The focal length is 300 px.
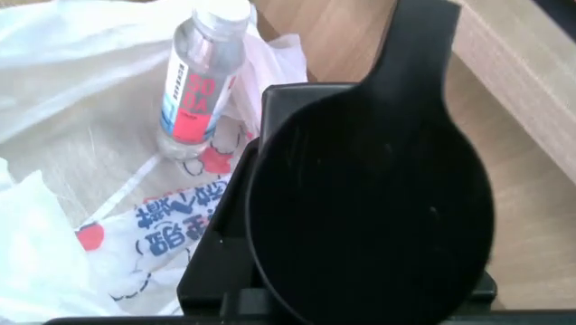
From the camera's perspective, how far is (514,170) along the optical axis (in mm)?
372

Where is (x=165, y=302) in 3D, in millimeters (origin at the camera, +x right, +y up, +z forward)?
(-110, -125, 262)

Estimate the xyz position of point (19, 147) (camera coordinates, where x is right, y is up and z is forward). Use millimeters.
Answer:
(-251, 14, 274)

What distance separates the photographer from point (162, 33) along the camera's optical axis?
0.27 m

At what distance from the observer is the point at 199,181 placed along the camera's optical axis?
0.33m

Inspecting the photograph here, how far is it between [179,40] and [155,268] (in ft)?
0.66

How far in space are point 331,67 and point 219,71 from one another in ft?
1.01

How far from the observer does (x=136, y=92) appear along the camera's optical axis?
0.33 meters

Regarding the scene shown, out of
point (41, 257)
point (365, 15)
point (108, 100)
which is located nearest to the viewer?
point (41, 257)

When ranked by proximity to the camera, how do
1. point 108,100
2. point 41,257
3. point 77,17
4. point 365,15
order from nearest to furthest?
point 41,257
point 77,17
point 108,100
point 365,15

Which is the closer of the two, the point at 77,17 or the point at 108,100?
the point at 77,17

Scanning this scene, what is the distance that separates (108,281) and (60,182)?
107 millimetres

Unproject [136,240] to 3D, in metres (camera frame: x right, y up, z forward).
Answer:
(-0.143, -0.074, 0.278)

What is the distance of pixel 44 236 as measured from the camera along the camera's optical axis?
0.597ft

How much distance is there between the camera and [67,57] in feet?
0.80

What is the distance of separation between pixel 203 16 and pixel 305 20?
334 mm

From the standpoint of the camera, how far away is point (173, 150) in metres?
0.32

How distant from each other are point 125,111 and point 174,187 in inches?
4.00

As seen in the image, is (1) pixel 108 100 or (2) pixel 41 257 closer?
(2) pixel 41 257

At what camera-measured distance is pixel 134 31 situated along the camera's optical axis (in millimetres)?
260

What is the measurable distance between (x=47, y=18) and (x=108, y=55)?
0.159ft

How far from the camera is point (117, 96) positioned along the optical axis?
322 millimetres
